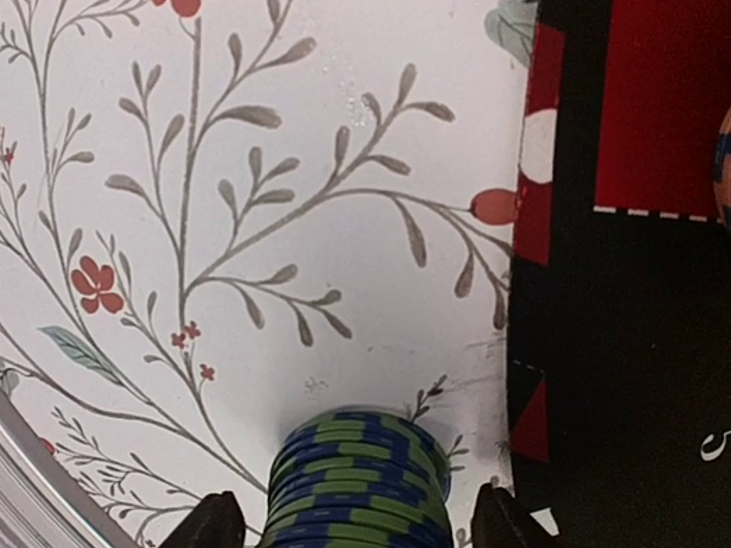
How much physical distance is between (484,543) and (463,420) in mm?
29

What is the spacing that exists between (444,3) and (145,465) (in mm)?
139

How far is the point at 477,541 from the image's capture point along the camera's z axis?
9.3 centimetres

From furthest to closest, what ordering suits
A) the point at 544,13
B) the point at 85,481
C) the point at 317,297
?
the point at 85,481 → the point at 317,297 → the point at 544,13

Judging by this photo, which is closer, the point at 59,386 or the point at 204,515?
the point at 204,515

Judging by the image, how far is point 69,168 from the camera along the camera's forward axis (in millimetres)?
98

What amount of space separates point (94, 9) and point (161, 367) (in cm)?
8.9

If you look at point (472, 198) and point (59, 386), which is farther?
point (59, 386)

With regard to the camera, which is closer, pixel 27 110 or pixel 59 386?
pixel 27 110

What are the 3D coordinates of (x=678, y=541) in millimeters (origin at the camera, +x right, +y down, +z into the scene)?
(94, 80, 106)

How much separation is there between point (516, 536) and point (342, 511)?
0.031 metres

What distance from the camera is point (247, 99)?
90 millimetres

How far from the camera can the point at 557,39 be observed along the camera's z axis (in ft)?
0.254

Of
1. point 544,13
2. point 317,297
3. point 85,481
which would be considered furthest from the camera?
point 85,481

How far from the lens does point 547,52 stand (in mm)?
78

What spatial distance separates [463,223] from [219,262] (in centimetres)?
5.2

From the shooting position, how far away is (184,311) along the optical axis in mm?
104

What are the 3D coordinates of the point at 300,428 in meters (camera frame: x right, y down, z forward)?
(-0.015, 0.035, 0.104)

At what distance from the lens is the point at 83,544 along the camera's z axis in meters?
0.140

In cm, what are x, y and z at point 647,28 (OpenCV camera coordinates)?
(5.6, -4.8, 7.4)

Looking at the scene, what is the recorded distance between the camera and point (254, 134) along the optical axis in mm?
91

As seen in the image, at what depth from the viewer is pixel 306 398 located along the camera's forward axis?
0.107 meters

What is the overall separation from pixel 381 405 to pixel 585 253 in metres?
0.055
